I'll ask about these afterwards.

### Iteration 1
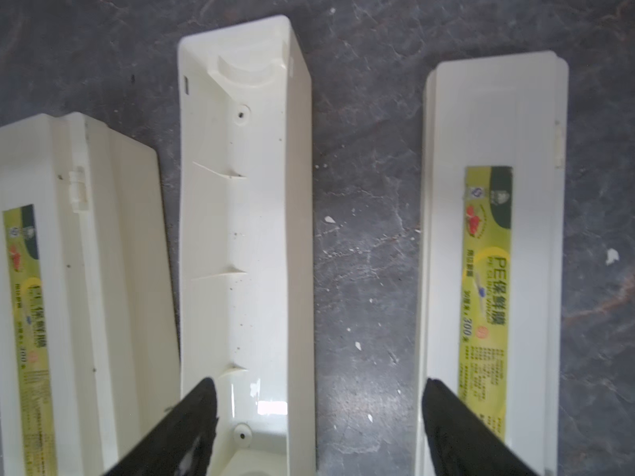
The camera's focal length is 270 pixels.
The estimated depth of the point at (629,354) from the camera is 179 mm.
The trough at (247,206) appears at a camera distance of 261 mm.
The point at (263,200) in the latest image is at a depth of 256 mm.
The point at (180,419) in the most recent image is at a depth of 74 mm.

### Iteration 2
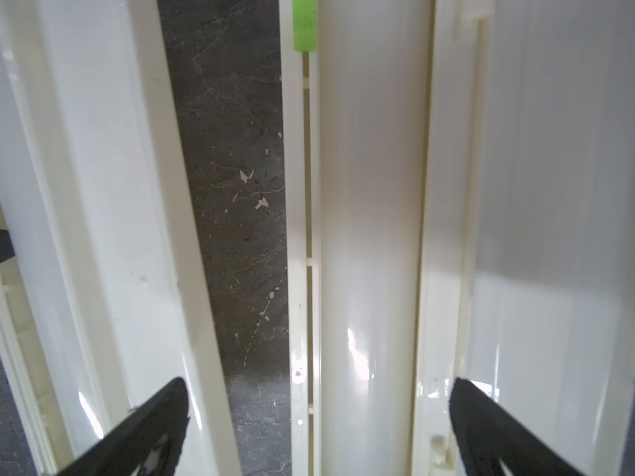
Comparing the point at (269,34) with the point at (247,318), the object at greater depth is the point at (247,318).
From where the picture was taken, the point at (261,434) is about 250 mm away.
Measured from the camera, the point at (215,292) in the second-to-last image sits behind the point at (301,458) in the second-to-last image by 40 mm.
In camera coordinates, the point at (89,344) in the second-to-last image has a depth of 200 mm.
